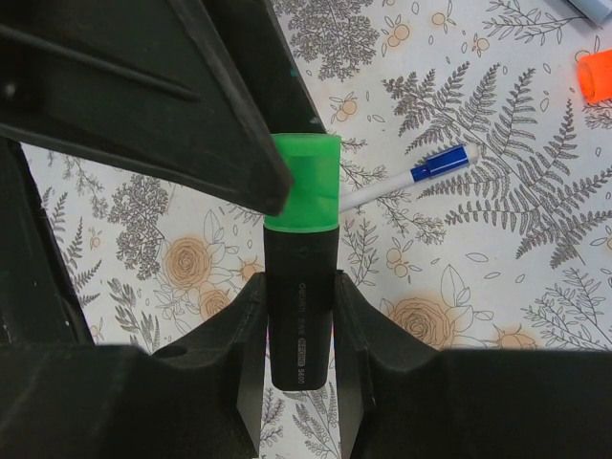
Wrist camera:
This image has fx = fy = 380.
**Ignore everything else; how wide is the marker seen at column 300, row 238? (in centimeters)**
Probably around 2.6 cm.

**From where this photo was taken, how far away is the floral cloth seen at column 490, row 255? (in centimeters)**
Around 22.4 cm.

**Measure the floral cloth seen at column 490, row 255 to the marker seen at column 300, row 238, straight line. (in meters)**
roughly 0.148 m

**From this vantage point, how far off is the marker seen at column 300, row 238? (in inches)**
Estimated at 5.0 in.

